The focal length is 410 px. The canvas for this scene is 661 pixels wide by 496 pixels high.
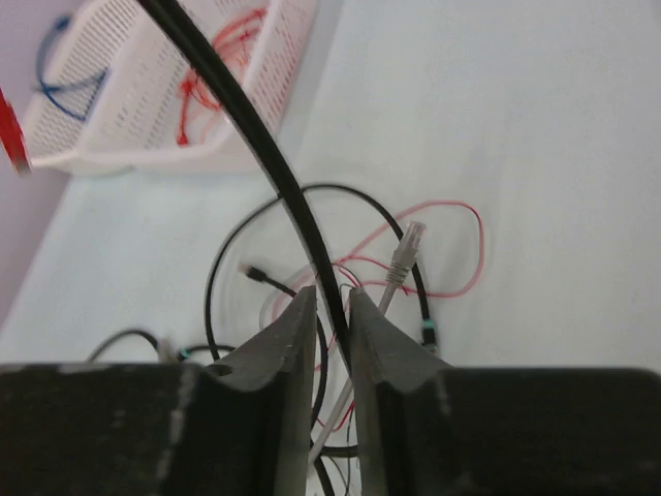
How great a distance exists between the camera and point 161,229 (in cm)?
53.6

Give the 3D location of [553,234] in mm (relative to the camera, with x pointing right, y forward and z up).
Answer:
(175, 321, 13)

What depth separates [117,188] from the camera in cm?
61.7

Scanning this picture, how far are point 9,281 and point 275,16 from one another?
0.612 metres

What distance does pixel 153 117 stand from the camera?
567 mm

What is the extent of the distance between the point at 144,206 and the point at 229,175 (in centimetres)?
15.2

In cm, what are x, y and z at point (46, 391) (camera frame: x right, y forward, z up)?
(-2.4, 3.3, -1.2)

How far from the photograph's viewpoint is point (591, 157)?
328 mm

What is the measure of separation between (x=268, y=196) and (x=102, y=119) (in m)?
0.249

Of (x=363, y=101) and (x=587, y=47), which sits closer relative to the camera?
(x=587, y=47)

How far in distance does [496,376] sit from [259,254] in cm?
42.6

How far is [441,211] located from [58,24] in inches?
29.89

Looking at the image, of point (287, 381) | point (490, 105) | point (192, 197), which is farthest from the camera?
point (192, 197)

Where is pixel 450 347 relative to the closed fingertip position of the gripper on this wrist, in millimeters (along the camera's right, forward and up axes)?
(95, 177, -62)

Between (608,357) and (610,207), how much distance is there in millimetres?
114

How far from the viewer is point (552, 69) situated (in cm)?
37.0

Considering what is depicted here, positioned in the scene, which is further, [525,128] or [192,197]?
[192,197]

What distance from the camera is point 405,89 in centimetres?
43.7

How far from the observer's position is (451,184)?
375mm

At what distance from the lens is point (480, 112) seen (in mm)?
387

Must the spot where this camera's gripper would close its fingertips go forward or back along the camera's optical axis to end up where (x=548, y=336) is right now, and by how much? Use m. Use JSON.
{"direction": "forward", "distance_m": 0.149}

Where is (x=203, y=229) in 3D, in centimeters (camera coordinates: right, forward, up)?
(-16.3, 50.1, 2.6)

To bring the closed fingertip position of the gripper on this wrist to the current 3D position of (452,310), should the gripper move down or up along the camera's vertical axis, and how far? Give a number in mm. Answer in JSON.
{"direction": "down", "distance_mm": 33}

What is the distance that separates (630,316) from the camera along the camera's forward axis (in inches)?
11.04

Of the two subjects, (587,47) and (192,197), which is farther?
(192,197)

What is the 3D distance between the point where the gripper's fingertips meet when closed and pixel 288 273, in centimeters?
27.7

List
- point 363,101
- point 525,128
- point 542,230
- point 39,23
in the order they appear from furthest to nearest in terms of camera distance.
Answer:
point 39,23 > point 363,101 > point 525,128 > point 542,230
